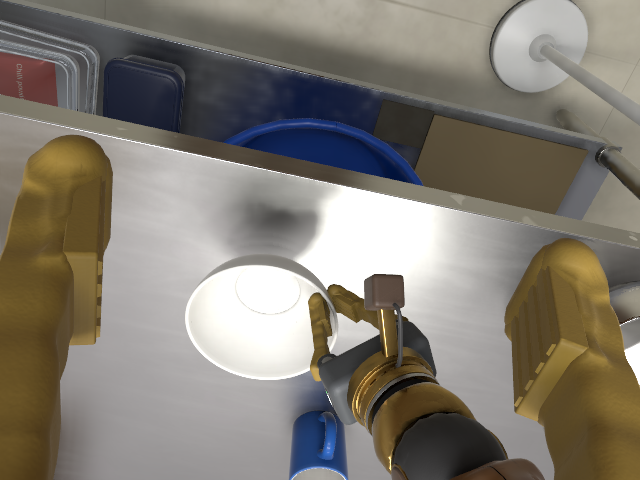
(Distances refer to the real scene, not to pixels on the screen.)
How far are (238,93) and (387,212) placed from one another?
556 millimetres

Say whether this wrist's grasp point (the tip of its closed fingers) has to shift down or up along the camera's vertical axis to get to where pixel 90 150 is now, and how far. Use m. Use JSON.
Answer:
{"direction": "up", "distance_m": 0.018}

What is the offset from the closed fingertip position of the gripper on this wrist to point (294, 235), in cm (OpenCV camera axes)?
(-3.0, -0.5, 49.0)

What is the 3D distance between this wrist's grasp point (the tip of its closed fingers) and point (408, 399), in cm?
26.8

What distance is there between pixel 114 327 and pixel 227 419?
21.8 centimetres

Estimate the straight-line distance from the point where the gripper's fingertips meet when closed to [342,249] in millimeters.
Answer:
501

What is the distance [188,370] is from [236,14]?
0.82m

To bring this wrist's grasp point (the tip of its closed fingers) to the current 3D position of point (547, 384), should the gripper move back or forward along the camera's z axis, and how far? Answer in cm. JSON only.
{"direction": "back", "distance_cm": 2.7}

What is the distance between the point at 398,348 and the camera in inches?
15.26

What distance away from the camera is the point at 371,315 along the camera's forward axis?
0.49 metres

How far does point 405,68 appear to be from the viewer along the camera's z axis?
1.27m

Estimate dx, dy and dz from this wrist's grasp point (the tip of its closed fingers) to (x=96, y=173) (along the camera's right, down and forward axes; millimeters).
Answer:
(-48, -13, -23)

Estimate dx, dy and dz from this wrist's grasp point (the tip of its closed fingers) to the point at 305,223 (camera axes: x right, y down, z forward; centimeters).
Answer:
(-1.8, -1.8, 48.2)

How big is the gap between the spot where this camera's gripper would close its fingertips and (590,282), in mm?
62

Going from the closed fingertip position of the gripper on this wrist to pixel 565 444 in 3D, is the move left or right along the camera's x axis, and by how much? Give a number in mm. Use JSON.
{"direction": "right", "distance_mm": 43}

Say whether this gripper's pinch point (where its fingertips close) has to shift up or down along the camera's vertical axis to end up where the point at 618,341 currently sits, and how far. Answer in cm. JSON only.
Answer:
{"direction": "down", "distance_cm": 2.1}

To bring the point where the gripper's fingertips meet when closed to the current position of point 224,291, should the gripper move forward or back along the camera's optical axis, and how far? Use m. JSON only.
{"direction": "forward", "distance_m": 0.441}

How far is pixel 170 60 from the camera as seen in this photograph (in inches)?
40.02

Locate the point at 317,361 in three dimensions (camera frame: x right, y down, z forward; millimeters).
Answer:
(-2, 102, 458)

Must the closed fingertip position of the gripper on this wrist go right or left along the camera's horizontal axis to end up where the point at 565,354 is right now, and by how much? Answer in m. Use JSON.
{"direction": "right", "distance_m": 0.046}
